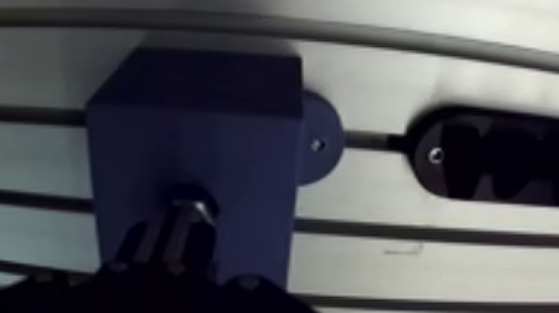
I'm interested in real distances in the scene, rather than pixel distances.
The point at (x=36, y=104) lies at a distance from the point at (x=410, y=124) of about 0.180 metres.
In this image, the depth of the point at (x=410, y=124) is roughly 0.259 metres.
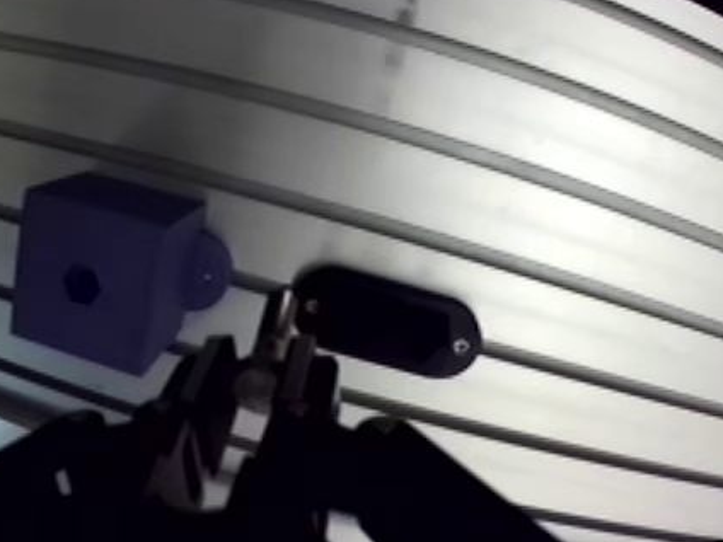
The point at (x=481, y=399) lies at a distance from the point at (x=144, y=285) of about 0.198 metres.
In this image, the depth of the point at (x=144, y=285) is roughly 0.281 metres.
